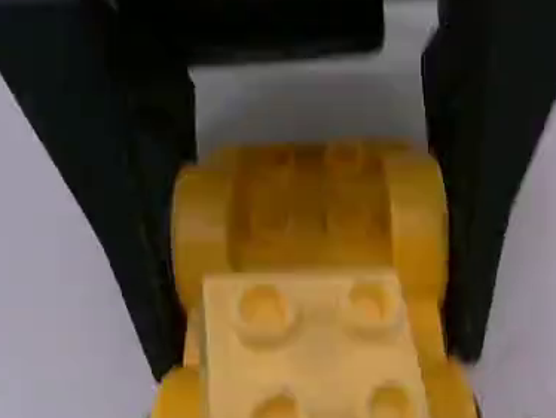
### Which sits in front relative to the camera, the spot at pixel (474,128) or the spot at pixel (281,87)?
spot at pixel (474,128)

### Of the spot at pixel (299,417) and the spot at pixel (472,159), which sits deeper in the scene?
spot at pixel (472,159)

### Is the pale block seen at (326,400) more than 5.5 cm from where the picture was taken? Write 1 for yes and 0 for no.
1

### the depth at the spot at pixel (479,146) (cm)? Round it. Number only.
10

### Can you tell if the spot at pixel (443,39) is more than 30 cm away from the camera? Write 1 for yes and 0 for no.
0

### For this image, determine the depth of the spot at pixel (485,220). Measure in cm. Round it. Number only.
11

